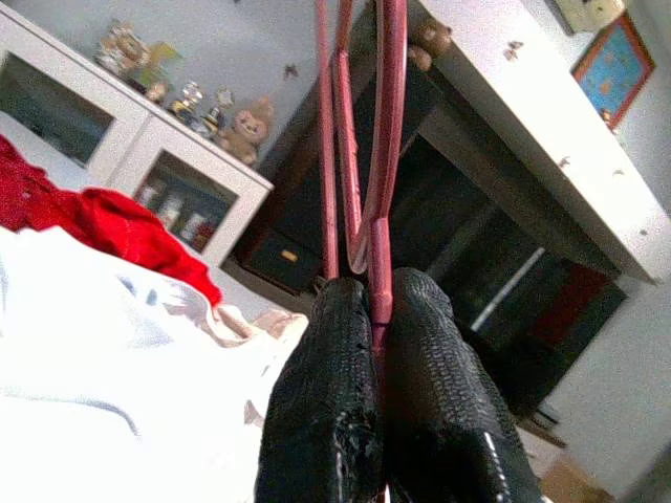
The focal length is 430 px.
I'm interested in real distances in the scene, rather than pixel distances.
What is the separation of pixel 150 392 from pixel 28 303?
8.6 centimetres

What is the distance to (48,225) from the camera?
43.3 centimetres

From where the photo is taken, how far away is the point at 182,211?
118.1 cm

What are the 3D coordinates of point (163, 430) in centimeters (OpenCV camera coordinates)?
(-8.6, 9.1, 21.2)

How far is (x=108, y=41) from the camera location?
122.9cm

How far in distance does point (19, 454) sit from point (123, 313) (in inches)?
3.95

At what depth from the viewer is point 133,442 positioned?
0.196 m

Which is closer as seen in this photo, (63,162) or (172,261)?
(172,261)

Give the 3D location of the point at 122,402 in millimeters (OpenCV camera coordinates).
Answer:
(-101, 74, 201)

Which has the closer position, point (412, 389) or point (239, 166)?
point (412, 389)

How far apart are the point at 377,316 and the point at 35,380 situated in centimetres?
18.5

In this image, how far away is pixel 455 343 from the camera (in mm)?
69

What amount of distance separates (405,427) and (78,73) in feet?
3.859

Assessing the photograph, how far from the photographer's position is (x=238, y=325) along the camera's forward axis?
1.663ft

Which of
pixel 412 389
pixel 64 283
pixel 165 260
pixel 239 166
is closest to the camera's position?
pixel 412 389

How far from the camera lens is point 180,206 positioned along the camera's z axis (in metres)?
1.177

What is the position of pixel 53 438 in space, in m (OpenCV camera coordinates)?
(-0.117, 0.079, 0.176)

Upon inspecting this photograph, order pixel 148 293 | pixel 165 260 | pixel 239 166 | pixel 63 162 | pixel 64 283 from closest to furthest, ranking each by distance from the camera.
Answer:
pixel 64 283 → pixel 148 293 → pixel 165 260 → pixel 63 162 → pixel 239 166

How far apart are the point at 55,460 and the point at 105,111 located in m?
1.040

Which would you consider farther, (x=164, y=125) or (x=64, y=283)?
(x=164, y=125)

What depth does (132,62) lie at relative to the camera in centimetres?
124.7

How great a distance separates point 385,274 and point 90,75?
3.758 ft

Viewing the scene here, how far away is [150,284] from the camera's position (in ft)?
1.177
